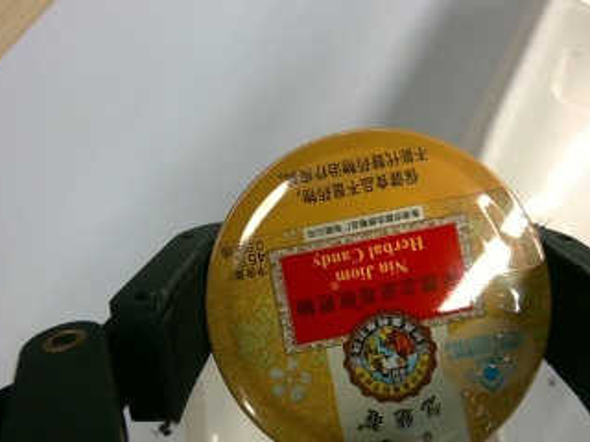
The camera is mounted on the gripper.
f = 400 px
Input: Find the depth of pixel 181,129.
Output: Measured from the camera, pixel 181,129 is 27.8 centimeters away.
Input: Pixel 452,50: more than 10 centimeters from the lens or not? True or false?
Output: true
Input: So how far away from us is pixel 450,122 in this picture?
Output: Seen from the camera, pixel 450,122 lies at a depth of 26.1 centimeters.
